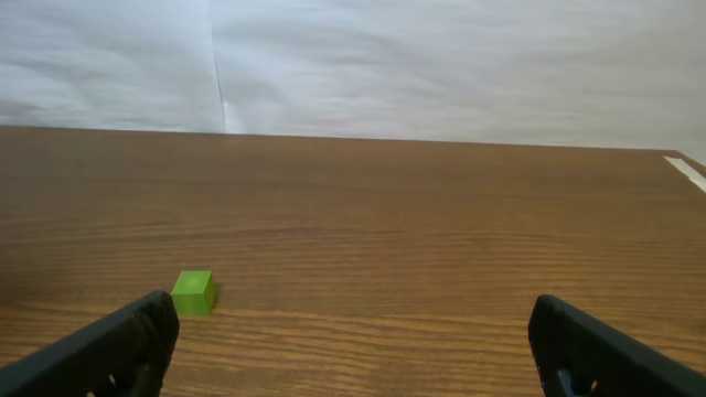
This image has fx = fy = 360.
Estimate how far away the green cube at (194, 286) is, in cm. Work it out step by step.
True span: about 3.6 cm
Edge pixels: (194, 271), (194, 314)
Apparent span = 314 - 271 = 43 px
Depth = focal length * true span / apparent span = 360 * 3.6 / 43 = 30.1 cm
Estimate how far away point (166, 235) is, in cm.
39.5
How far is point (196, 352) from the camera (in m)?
0.274
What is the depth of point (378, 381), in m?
0.259
